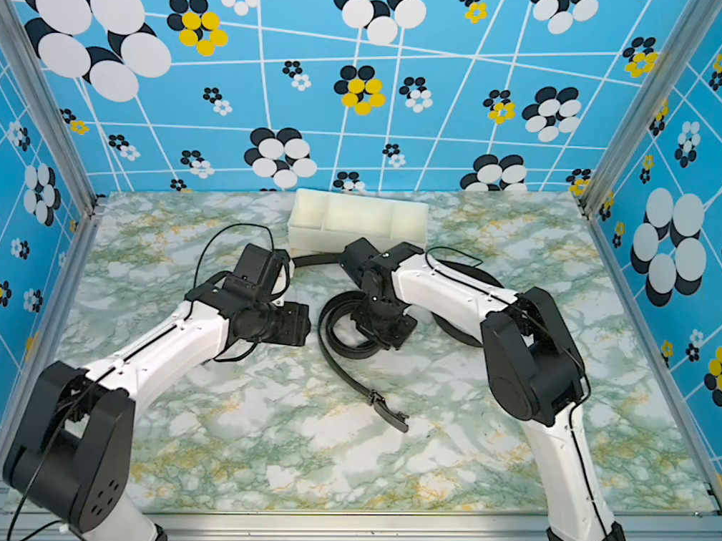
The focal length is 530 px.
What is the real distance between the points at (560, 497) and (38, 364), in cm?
90.5
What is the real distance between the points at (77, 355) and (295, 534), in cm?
50.6
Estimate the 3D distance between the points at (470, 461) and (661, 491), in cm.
29.4
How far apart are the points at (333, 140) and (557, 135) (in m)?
0.48
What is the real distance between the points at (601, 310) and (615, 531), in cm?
49.5
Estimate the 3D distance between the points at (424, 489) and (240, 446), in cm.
30.5
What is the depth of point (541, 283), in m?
1.08
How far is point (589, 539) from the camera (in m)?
0.63
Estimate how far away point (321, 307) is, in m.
1.02
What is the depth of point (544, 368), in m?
0.59
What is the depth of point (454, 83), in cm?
103.9
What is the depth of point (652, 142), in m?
1.05
